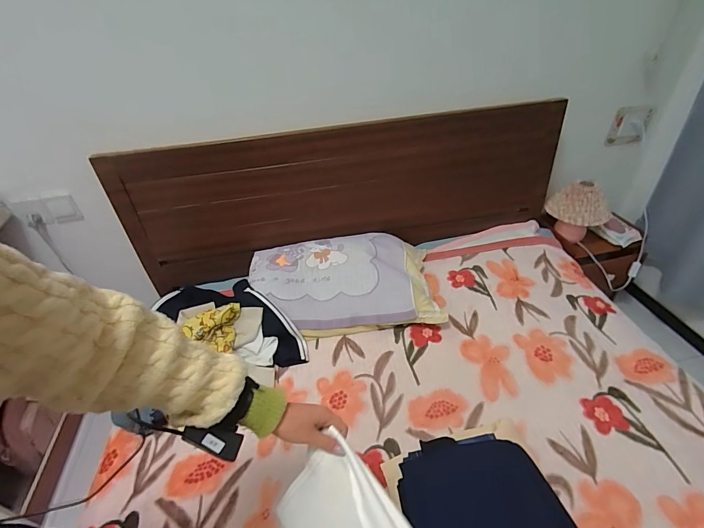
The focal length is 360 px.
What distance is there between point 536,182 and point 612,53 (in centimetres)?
55.4

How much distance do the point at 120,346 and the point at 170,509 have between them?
62.2 centimetres

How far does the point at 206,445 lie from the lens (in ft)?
1.377

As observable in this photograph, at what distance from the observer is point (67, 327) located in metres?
0.296

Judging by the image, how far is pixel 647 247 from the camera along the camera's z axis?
4.864 ft

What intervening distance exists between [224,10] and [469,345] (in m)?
0.951

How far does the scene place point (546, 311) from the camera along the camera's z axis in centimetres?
110.2

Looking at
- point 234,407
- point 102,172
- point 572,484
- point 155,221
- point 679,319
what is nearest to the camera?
point 234,407

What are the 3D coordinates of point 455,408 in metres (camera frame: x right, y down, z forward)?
(0.257, 0.359, 0.893)

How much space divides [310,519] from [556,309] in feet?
3.080

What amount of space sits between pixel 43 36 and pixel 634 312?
6.753ft

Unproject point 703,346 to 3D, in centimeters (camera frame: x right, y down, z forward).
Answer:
(138.4, 32.4, 141.3)

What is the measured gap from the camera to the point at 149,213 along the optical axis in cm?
114.6

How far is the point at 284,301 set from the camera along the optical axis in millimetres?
1100

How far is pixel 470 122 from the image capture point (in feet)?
3.830

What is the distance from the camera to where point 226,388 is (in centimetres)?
41.5

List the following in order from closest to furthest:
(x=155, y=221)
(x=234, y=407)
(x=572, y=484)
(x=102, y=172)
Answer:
(x=234, y=407), (x=572, y=484), (x=102, y=172), (x=155, y=221)

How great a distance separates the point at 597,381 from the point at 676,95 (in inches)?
49.38

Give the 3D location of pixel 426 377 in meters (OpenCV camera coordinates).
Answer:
(0.202, 0.307, 0.973)

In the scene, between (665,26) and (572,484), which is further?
(665,26)

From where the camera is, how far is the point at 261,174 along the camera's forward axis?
1.139 m

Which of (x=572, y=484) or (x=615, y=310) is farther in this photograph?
(x=615, y=310)

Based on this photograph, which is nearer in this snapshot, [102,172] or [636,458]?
[636,458]
